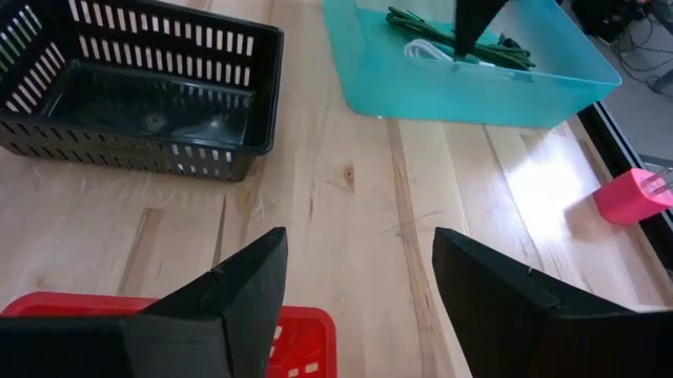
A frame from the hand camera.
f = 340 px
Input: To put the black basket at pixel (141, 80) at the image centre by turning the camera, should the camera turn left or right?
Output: Left
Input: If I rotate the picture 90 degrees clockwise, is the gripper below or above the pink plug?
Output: Above
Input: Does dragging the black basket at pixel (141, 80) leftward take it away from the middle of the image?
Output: Yes
